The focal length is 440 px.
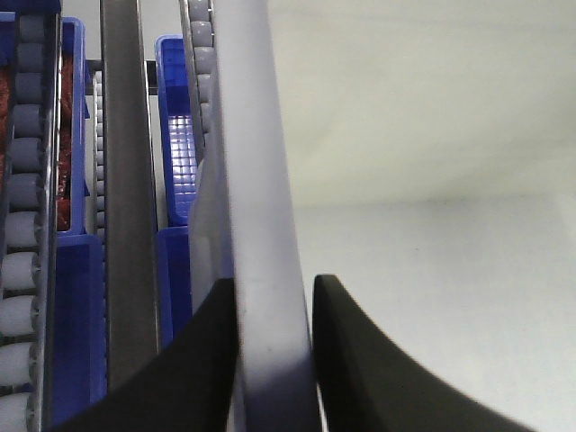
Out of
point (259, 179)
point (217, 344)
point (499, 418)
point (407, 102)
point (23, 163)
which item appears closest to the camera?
point (499, 418)

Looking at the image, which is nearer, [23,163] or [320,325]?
[320,325]

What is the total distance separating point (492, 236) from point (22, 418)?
0.36 metres

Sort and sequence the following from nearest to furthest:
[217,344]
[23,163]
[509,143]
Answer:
[217,344], [509,143], [23,163]

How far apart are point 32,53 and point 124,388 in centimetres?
44.6

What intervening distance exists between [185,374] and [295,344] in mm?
30

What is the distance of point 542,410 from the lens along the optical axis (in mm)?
319

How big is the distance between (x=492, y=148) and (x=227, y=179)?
237 mm

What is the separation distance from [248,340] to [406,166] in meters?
0.23

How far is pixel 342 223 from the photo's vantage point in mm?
343

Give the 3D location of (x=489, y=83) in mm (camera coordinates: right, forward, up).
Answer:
(109, 234, 59)

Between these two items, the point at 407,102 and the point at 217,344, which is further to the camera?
the point at 407,102

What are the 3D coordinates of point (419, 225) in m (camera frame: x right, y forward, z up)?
(0.112, 0.355, -0.023)

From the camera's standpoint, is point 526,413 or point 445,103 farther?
point 526,413

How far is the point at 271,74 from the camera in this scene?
0.13m

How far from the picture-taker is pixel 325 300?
4.16 inches

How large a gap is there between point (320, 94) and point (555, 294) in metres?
0.27

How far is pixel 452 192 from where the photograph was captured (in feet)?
1.15

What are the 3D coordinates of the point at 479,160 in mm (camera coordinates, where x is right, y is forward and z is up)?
(136, 305, 25)

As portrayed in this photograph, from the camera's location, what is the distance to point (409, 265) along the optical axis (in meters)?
0.34

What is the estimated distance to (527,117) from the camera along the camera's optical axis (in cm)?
26.6

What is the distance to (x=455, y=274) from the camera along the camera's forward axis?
0.34 metres

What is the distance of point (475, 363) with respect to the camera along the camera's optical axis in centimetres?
32.1
